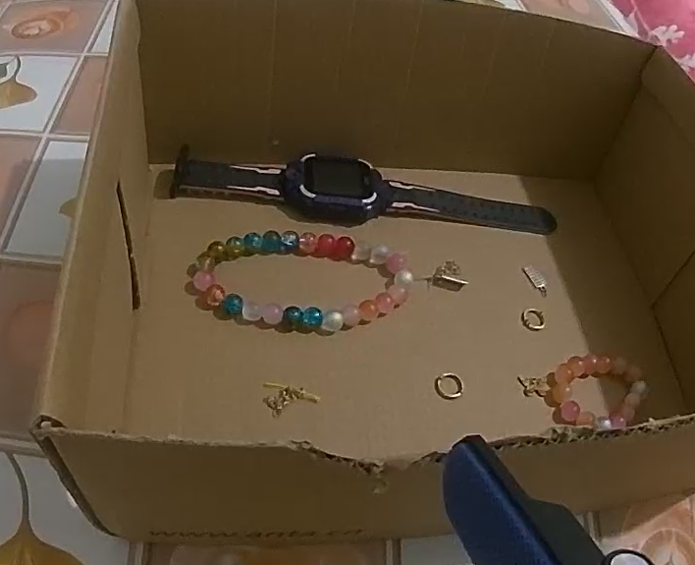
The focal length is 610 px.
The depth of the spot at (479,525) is 0.100 m.
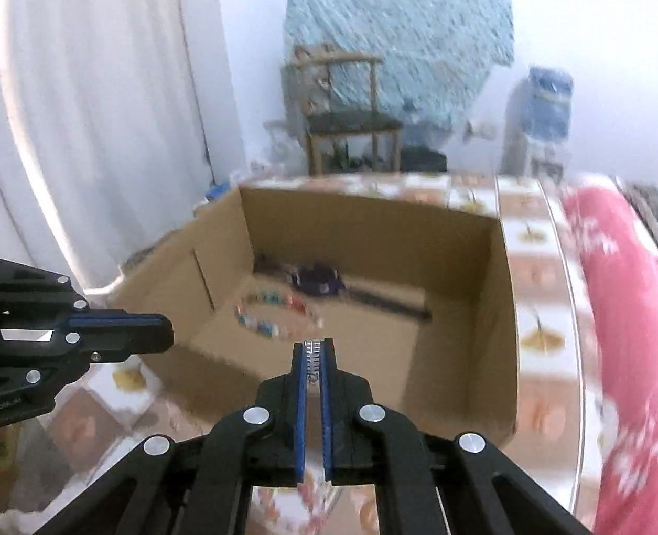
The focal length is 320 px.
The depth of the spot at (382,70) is 1.590 m.
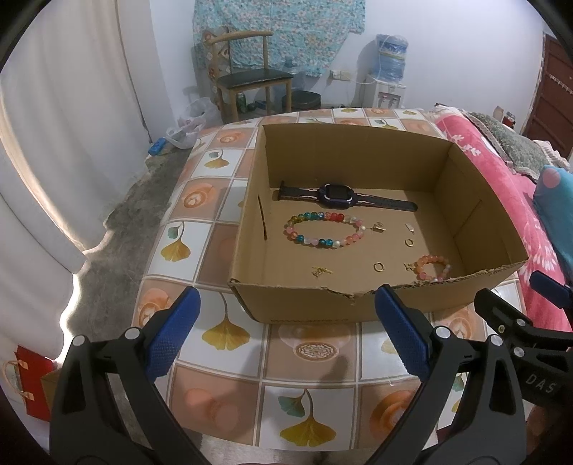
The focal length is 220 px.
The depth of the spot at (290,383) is 0.178 m.
